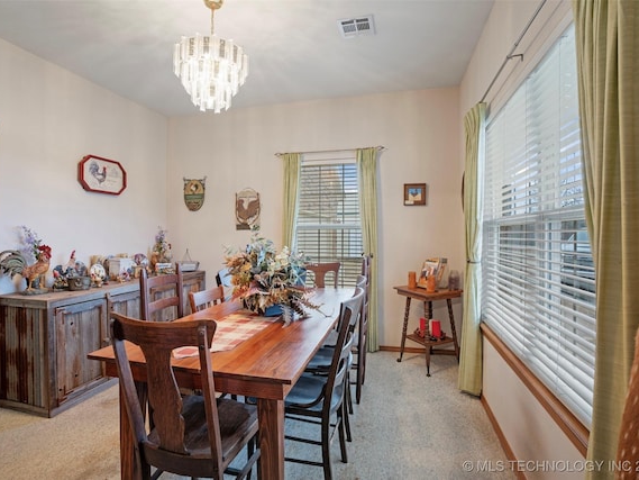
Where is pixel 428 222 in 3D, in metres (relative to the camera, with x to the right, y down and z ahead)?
(1.21, -0.20, 3.86)

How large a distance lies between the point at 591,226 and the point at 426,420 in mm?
1889

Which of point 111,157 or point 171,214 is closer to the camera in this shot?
point 111,157

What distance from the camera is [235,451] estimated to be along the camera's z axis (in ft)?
4.44

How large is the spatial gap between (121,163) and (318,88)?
2.38 metres

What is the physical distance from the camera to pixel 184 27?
2.57m

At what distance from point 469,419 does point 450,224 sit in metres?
2.01

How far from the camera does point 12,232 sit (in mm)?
2720

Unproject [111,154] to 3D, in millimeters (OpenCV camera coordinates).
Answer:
(-2294, -942, 3700)

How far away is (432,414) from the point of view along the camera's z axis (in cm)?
255

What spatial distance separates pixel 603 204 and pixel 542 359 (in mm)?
1086

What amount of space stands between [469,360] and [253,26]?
3109 mm

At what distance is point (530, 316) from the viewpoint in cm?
190

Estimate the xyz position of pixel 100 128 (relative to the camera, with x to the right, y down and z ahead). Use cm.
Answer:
(-233, -118, 356)

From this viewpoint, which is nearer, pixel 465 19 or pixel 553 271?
pixel 553 271

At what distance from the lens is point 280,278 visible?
211 cm

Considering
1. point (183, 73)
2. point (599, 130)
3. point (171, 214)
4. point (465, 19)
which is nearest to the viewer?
point (599, 130)

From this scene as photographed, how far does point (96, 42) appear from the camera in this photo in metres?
2.75

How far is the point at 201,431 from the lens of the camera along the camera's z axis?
1.45 metres

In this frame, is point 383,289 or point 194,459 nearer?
point 194,459

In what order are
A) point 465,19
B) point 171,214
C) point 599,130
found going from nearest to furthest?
1. point 599,130
2. point 465,19
3. point 171,214

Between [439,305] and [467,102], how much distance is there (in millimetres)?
2094

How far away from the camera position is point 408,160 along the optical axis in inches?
153
